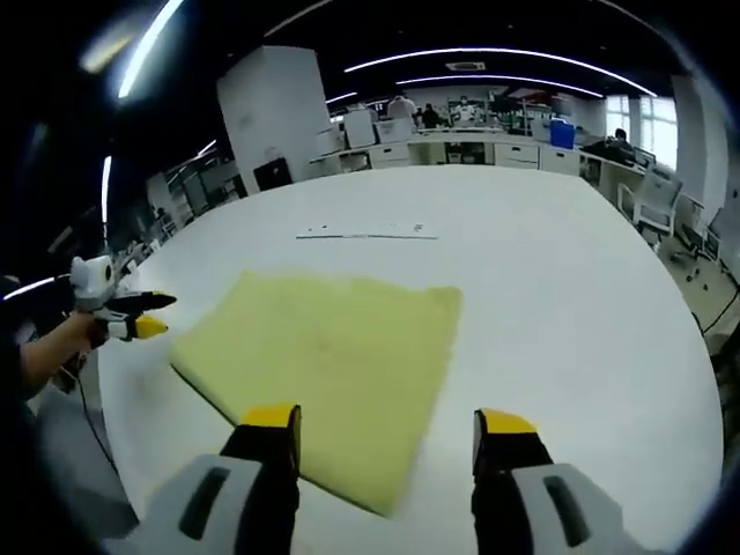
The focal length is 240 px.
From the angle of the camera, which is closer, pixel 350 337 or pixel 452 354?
pixel 452 354

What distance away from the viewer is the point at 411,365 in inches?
7.91

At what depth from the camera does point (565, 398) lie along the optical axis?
5.61 inches

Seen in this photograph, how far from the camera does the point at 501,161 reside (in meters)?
1.66

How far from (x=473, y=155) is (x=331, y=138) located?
2.95 meters

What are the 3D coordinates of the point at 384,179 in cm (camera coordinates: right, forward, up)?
(0.7, 74.6, 39.0)

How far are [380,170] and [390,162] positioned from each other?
1.35 m

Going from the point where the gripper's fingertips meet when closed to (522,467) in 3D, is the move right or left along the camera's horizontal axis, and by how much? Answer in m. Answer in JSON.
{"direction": "right", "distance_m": 0.033}

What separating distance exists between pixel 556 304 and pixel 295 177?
9.509 ft

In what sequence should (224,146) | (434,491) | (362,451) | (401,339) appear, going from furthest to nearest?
(224,146) > (401,339) > (362,451) > (434,491)

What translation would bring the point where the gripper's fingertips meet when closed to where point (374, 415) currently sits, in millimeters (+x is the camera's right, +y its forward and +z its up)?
(-18, 45, -36)

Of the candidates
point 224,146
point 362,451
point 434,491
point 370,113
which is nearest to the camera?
point 434,491

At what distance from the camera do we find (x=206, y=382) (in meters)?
0.22

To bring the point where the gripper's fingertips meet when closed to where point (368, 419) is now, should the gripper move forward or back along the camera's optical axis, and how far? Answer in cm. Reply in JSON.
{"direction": "forward", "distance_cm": 4.3}

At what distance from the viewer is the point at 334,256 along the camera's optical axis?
0.39m

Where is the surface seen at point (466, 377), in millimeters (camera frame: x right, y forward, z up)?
(69, 184, -66)

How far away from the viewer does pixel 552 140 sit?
1.49 metres

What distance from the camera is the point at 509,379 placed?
17.2 centimetres

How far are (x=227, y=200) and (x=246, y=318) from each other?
600.7 cm

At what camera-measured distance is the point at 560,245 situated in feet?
0.98

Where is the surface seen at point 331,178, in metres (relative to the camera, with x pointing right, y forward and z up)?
(-0.228, 0.980, 0.528)

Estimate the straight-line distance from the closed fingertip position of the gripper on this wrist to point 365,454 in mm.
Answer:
66

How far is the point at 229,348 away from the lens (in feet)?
0.85

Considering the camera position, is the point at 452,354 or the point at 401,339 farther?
the point at 401,339

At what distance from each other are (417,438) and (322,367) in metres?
0.11

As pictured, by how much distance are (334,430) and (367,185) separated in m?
0.73
